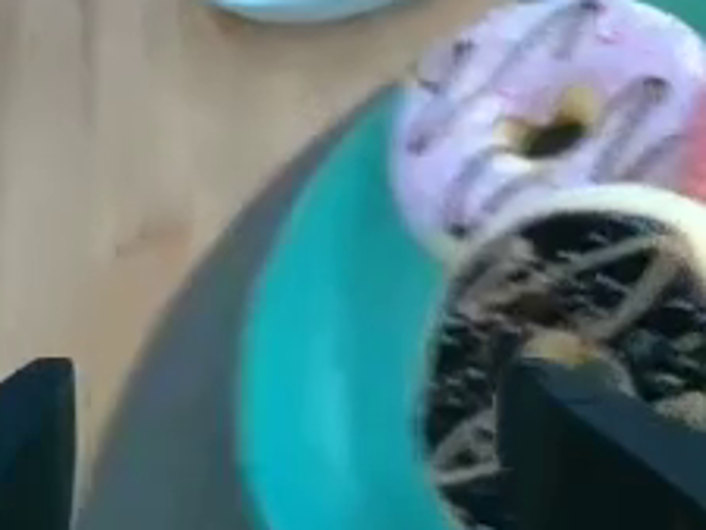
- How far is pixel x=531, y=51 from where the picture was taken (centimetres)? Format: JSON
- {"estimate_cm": 26.5}
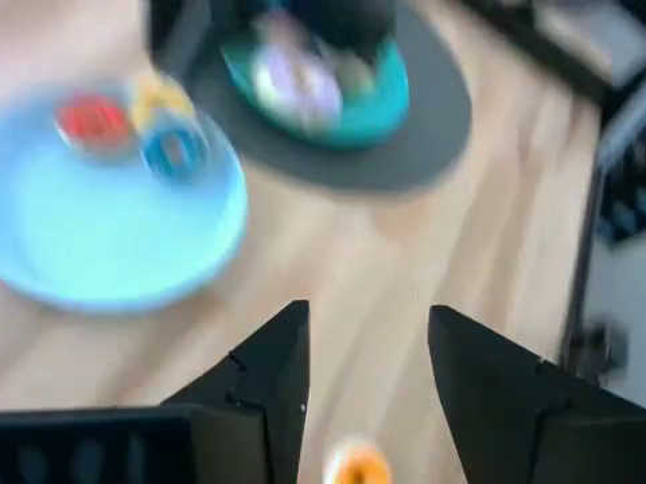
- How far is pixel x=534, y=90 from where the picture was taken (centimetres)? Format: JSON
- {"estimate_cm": 59.3}
